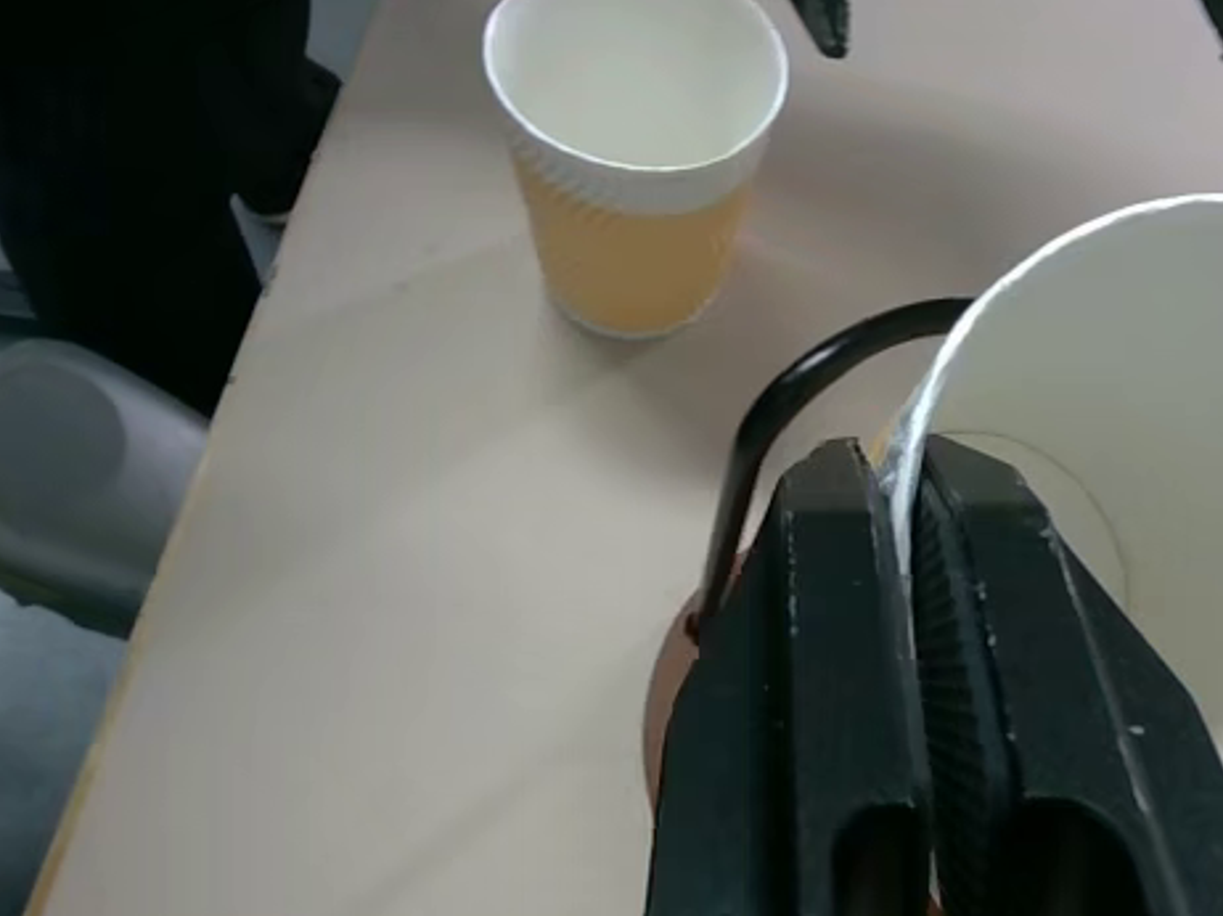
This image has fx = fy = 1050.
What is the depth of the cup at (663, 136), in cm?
25.4
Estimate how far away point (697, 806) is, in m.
0.061
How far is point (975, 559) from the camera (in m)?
0.071
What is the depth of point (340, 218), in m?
0.310
